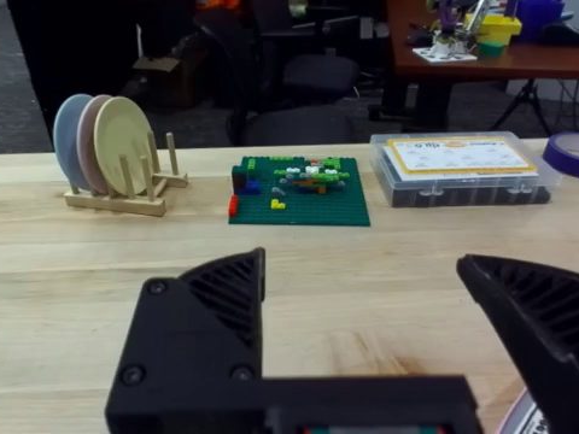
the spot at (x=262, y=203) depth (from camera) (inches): 21.0
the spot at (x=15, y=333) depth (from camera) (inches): 14.5
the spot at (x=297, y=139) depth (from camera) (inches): 65.6
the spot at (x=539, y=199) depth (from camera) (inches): 21.2
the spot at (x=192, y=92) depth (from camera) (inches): 122.4
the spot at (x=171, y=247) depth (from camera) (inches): 18.4
